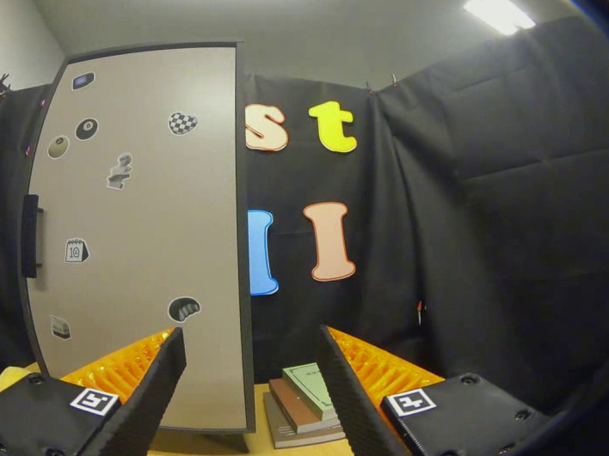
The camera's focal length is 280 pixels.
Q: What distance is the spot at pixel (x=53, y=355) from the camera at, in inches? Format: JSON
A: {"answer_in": 10.4}
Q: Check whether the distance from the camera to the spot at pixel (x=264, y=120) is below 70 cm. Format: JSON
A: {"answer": false}
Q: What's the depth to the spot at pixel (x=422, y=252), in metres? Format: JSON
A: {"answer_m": 0.873}
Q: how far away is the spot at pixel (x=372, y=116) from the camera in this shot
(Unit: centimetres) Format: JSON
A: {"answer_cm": 110.2}
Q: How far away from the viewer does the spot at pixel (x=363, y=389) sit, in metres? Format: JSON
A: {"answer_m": 0.086}
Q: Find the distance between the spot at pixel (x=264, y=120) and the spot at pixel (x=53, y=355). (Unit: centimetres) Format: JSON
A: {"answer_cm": 108.4}
